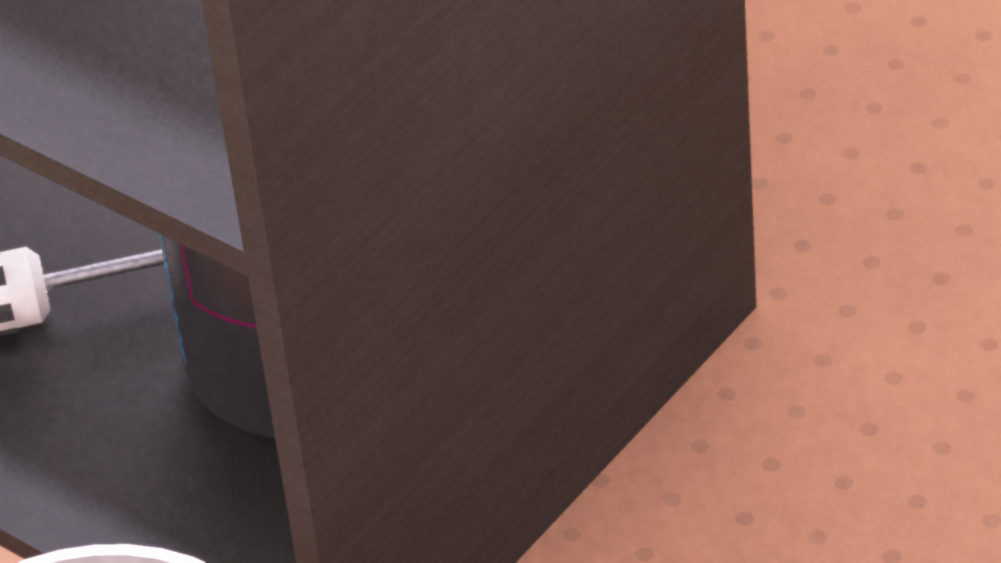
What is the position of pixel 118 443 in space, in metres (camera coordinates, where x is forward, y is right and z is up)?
(1.005, -0.101, -0.043)

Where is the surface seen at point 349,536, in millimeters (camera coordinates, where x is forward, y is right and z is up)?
(897, -36, -60)

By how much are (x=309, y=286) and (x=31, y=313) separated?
20.7cm

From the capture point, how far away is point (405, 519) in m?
0.917

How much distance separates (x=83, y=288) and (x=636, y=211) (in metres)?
0.178

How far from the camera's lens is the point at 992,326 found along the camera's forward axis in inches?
40.26

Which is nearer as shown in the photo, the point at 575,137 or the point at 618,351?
the point at 575,137

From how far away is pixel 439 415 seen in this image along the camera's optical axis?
2.987ft

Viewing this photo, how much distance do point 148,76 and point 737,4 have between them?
16.6cm

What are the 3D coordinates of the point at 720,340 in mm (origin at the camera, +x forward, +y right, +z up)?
(1024, 60, -16)

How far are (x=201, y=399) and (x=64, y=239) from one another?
0.085 m

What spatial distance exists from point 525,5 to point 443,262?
0.064 meters

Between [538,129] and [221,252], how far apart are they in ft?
0.326

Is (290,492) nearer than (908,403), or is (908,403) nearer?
(290,492)

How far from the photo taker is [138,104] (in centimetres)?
86.4

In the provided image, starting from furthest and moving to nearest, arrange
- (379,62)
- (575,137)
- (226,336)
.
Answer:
(226,336) → (575,137) → (379,62)

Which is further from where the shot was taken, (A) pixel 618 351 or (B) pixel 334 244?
(A) pixel 618 351

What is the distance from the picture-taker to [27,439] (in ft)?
3.308

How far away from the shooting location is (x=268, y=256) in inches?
32.30

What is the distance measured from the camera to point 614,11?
904 mm

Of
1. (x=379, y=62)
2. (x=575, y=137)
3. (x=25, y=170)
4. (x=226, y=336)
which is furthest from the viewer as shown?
(x=25, y=170)

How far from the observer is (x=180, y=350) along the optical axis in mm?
1028

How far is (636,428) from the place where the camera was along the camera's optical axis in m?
1.002
